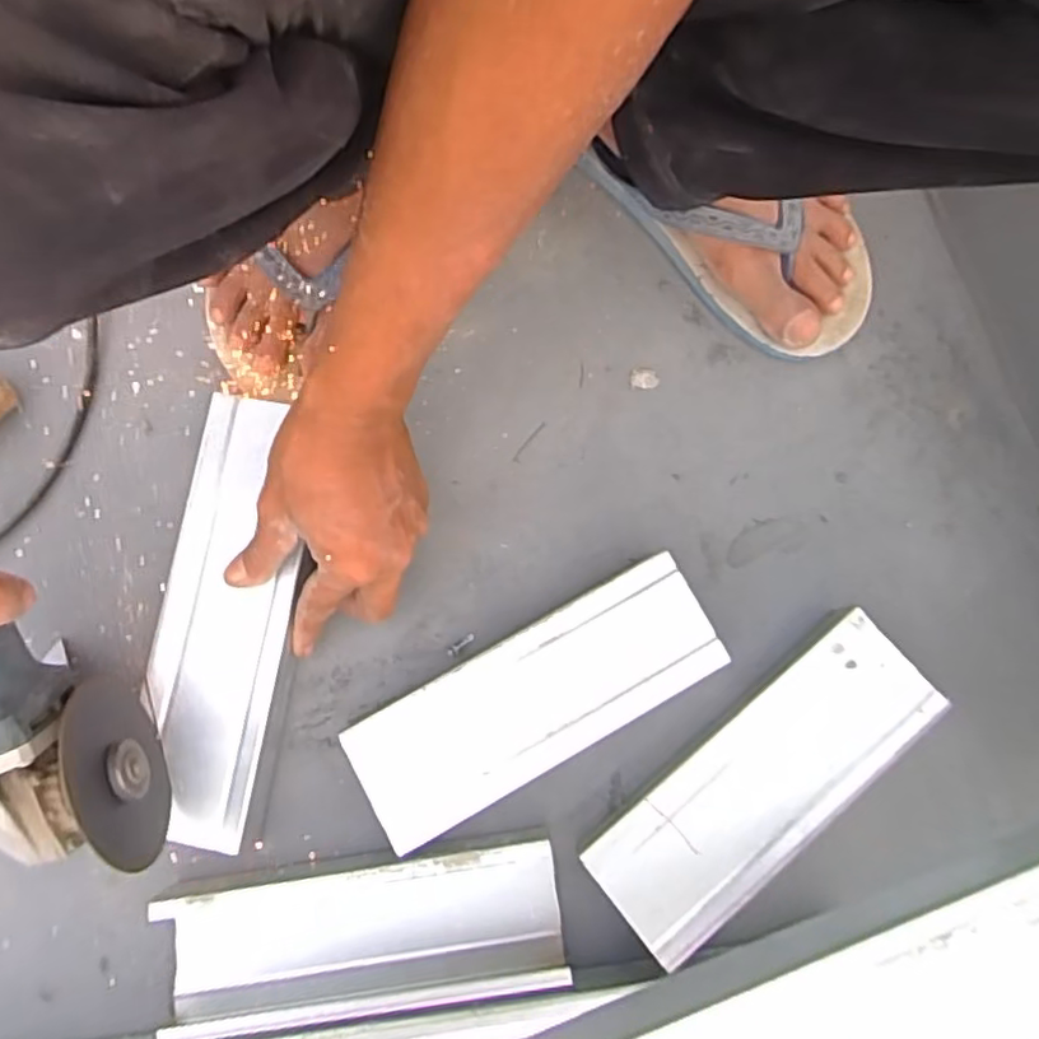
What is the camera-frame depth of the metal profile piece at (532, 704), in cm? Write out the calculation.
Edges: (367, 800), (702, 608)
Actual span across the view ≈ 22.3 cm
Apparent span = √((702 - 367)² + (800 - 608)²) = 386 px
Focal length ≈ 770 px
Depth = focal length × actual span / apparent span = 770 × 22.3 / 386 = 44.5 cm
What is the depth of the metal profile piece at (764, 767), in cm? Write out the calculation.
Edges: (622, 916), (904, 653)
Actual span across the view ≈ 22.2 cm
Apparent span = √((904 - 622)² + (916 - 653)²) = 386 px
Depth = focal length × actual span / apparent span = 770 × 22.2 / 386 = 44.3 cm
